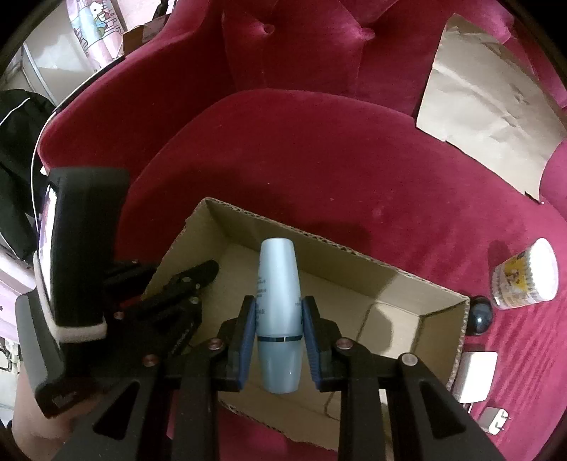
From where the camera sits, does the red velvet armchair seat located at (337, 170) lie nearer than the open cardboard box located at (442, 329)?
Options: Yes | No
No
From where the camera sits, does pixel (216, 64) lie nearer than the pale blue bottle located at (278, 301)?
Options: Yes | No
No
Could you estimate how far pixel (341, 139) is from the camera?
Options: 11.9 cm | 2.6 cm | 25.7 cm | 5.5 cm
25.7 cm
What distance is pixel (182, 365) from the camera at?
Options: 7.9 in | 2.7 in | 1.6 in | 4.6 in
2.7 in
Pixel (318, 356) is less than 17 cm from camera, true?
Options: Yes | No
Yes
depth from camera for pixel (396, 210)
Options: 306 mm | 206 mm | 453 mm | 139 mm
206 mm
